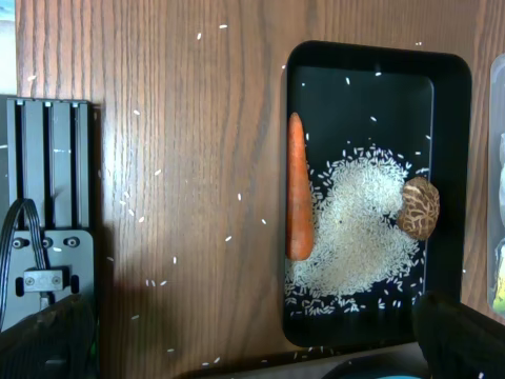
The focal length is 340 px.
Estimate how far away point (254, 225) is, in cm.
33.0
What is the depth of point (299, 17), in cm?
32.4
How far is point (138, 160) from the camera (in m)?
0.302
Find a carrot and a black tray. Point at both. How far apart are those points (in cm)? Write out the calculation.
Carrot: pixel (299, 203), depth: about 31.1 cm
Black tray: pixel (416, 96), depth: about 35.4 cm
Offset in the image plane: about 16.8 cm
Depth offset = 35.4 - 31.1 = 4.3 cm
Total distance = sqrt(offset in the image plane^2 + depth offset^2) = sqrt(16.8^2 + 4.3^2) = 17.3 cm
